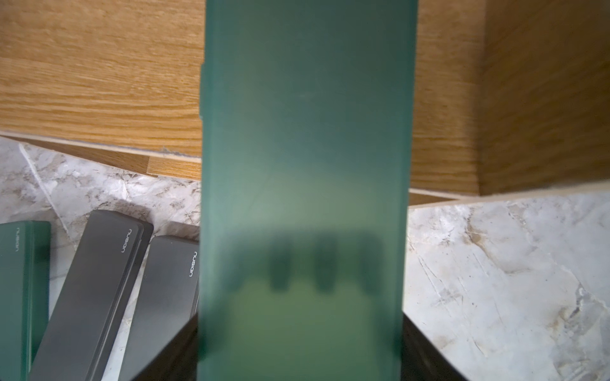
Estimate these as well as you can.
1. image from the wrist: is it up or down to get on the green case seen at 308,74
Answer in JSON.
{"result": "up"}
